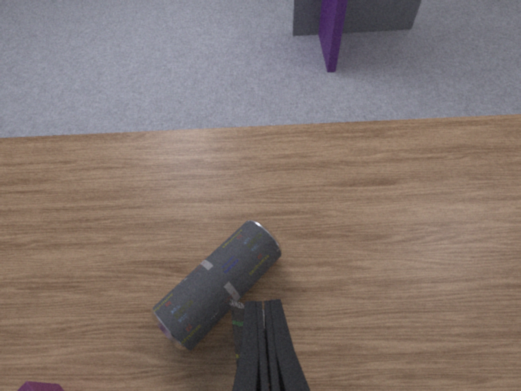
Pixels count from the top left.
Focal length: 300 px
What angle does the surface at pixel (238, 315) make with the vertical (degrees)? 26 degrees
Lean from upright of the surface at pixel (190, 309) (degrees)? 72 degrees
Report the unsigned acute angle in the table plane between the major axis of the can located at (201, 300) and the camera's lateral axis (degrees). 47 degrees
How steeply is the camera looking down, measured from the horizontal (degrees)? 55 degrees
